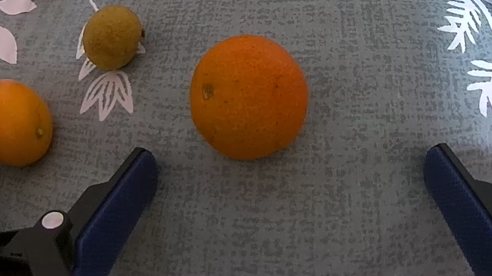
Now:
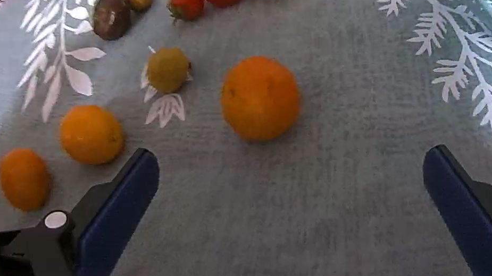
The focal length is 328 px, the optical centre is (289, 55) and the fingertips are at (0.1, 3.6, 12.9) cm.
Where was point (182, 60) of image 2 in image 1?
[132, 26]
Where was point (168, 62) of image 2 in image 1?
[114, 27]
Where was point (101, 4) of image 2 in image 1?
out of view
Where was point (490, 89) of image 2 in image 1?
out of view
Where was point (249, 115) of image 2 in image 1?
[235, 126]
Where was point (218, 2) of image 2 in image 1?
out of view
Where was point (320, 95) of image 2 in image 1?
[329, 93]
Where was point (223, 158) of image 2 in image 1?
[190, 177]
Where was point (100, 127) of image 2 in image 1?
[23, 115]
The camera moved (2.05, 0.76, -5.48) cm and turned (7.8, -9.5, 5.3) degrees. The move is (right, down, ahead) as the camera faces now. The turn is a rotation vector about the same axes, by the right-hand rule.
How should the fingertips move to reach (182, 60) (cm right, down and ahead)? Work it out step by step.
In image 1: (132, 26)
Lens distortion: noticeable, but triangulation still works here
With the camera's turn undone = (132, 26) rotated by (-7.8, 9.5, -5.3) degrees = (195, 82)
Parallax in y = 82 - 60 = 22 px
Pixels from centre = 82 - 55 = 27 px
Depth = (focal length * move down - pixels from centre * move ahead) / parallax = (328 * 0.76 - 27 * (-5.48)) / 22 = (249.28 - (-147.96)) / 22 = 397.24 / 22 = 18.1 cm
Right of the camera: about -6.1 cm
Down from the camera: about 0.3 cm
From the fingertips = (right, down, depth) - fingertips = (-6.1, 0.3, 18.1) - (0.1, 3.6, 12.9) = (-6.2, -3.3, 5.2) cm
If I closed now, would that point be between the fingertips? no
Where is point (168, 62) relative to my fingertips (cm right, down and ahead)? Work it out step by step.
In image 1: (114, 27)
Lens distortion: noticeable, but triangulation still works here
With the camera's turn undone = (114, 27) rotated by (-7.8, 9.5, -5.3) degrees = (179, 85)
Parallax in y = 85 - 62 = 23 px
Pixels from centre = 85 - 55 = 30 px
Depth = (focal length * move down - pixels from centre * move ahead) / parallax = (328 * 0.76 - 30 * (-5.48)) / 23 = (249.28 - (-164.4)) / 23 = 413.68 / 23 = 18.0 cm
Right of the camera: about -7.0 cm
Down from the camera: about 0.4 cm
From the fingertips = (right, down, depth) - fingertips = (-7.0, 0.4, 18.0) - (0.1, 3.6, 12.9) = (-7.1, -3.2, 5.1) cm
If I closed now, would that point be between the fingertips? no
